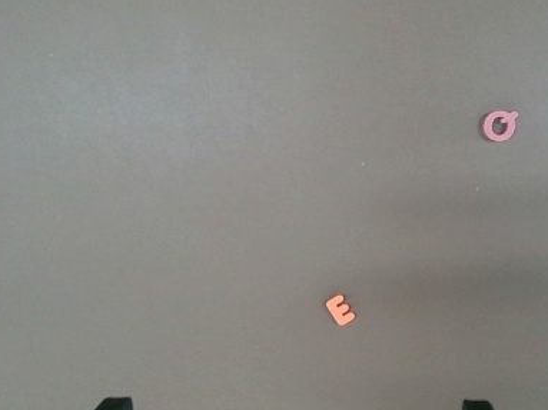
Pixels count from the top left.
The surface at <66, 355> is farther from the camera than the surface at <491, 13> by 8.6 centimeters.
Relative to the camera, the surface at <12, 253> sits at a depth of 63.9 centimeters.
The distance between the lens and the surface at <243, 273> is 61.6 centimeters.
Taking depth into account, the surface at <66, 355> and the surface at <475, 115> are 52.5 centimeters apart.
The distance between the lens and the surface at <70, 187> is 62.4 centimeters.
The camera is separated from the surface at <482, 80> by 56.7 centimeters.
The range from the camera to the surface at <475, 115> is 57.2 centimeters.
